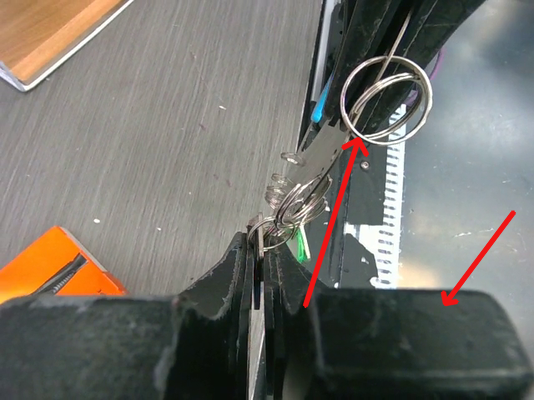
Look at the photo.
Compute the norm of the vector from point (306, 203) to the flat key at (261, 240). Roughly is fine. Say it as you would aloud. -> One inch.
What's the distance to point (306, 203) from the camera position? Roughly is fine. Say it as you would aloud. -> Five inches.
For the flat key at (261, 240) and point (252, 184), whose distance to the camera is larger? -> Point (252, 184).
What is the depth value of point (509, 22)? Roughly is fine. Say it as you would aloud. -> Twenty inches.
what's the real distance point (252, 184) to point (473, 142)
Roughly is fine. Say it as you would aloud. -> Twelve inches.
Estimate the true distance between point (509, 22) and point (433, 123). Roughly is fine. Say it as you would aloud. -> Ten inches.
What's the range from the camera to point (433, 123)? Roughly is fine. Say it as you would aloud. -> Seventeen inches.
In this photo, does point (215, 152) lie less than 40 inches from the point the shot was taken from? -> Yes.
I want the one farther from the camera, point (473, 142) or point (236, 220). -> Point (473, 142).
